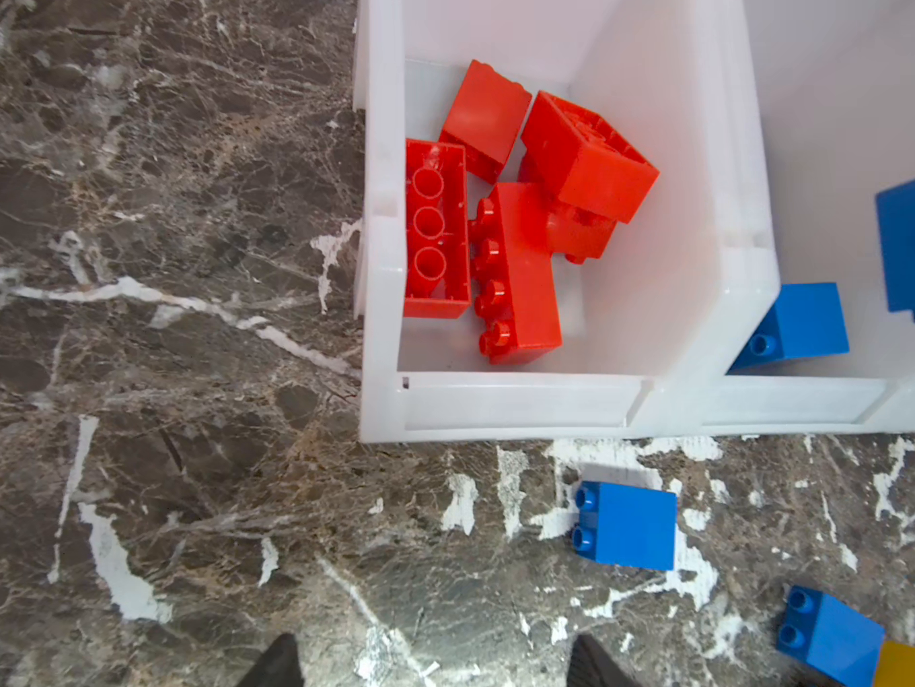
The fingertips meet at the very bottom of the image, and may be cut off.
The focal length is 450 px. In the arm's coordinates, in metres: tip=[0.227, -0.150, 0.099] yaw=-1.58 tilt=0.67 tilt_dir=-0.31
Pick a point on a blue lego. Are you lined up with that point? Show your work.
Blue lego: pixel (625, 533)
Spot straight below the gripper: (373, 576)
Error right in the image ≈ 0.105 m
Error up in the image ≈ 0.015 m
Image right, in the arm's axes = (cos(yaw), sin(yaw)) = (cos(-1.58), sin(-1.58)) = (-0.009, -1.000)
Image up, in the arm's axes = (-sin(yaw), cos(yaw)) = (1.000, -0.009)
Move = error right × image right + error up × image up = 0.105 × (-0.009, -1.000) + 0.015 × (1.000, -0.009) = (0.014, -0.105) m
Target = tip + move = (0.227, -0.150) + (0.014, -0.105) = (0.241, -0.255) m
Distance to move = √(0.014² + (-0.105)²) = 0.106 m
Lined up (within 0.02 m)? 0.106 ≥ 0.02, so no
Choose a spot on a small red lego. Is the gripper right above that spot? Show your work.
Small red lego: pixel (593, 171)
Spot straight below the gripper: (373, 576)
Error right in the image ≈ 0.066 m
Error up in the image ≈ 0.134 m
Image right, in the arm's axes = (cos(yaw), sin(yaw)) = (cos(-1.58), sin(-1.58)) = (-0.009, -1.000)
Image up, in the arm's axes = (-sin(yaw), cos(yaw)) = (1.000, -0.009)
Move = error right × image right + error up × image up = 0.066 × (-0.009, -1.000) + 0.134 × (1.000, -0.009) = (0.133, -0.067) m
Target = tip + move = (0.227, -0.150) + (0.133, -0.067) = (0.360, -0.217) m
Distance to move = √(0.133² + (-0.067)²) = 0.149 m
Lined up (within 0.02 m)? 0.149 ≥ 0.02, so no
